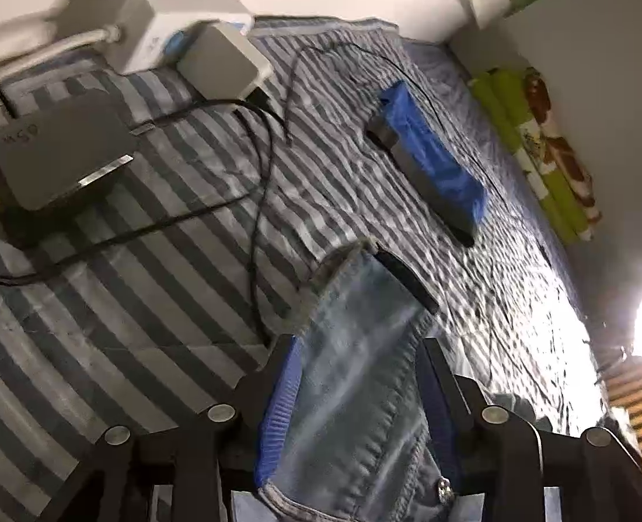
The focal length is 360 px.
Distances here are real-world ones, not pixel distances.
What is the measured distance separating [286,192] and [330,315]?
93 millimetres

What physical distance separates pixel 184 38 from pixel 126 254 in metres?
0.135

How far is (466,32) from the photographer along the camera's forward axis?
1.445 m

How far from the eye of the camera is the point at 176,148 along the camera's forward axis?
18.0 cm

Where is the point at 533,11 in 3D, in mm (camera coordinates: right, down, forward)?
(1033, -1262, 1247)

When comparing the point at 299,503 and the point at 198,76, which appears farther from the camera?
the point at 198,76

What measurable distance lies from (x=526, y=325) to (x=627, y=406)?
99.3 centimetres

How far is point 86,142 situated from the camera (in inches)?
4.39

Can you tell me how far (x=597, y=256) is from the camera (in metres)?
1.452

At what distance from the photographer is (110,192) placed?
141 mm

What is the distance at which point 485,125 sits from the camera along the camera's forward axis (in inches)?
44.28

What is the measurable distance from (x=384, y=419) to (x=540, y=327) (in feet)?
1.627

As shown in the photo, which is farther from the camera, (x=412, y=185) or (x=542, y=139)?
(x=542, y=139)

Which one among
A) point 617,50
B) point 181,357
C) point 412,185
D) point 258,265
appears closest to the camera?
point 181,357

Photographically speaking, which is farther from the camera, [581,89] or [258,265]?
[581,89]

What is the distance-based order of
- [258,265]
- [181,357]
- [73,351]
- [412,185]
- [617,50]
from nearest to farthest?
[73,351] → [181,357] → [258,265] → [412,185] → [617,50]

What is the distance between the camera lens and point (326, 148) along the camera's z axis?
0.287 m

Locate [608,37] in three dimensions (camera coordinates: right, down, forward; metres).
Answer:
(1.407, -1.126, 1.094)

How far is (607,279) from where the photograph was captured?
4.795ft

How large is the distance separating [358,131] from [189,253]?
0.238m

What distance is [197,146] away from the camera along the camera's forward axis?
0.191 metres

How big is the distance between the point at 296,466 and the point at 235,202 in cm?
14.0

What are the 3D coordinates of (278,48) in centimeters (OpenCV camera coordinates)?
(-4.5, -20.3, 30.1)
